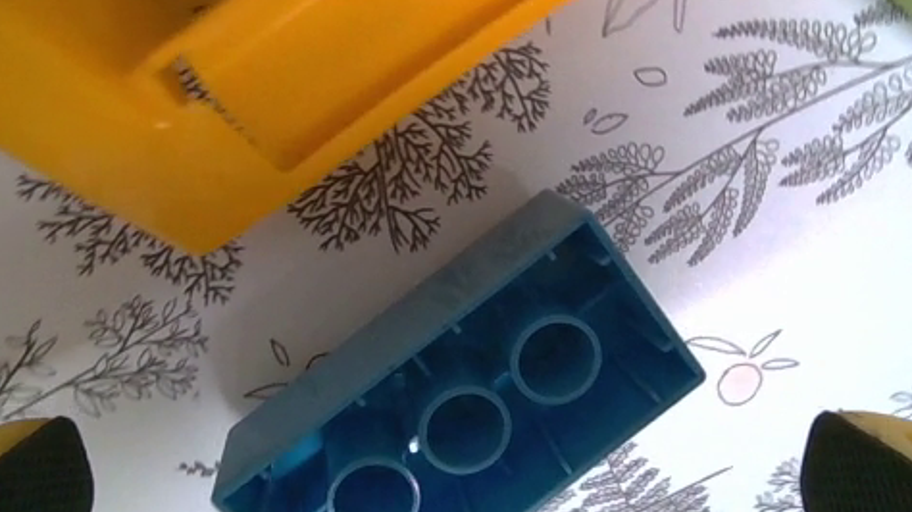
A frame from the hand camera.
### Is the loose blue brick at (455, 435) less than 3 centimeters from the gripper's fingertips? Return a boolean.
True

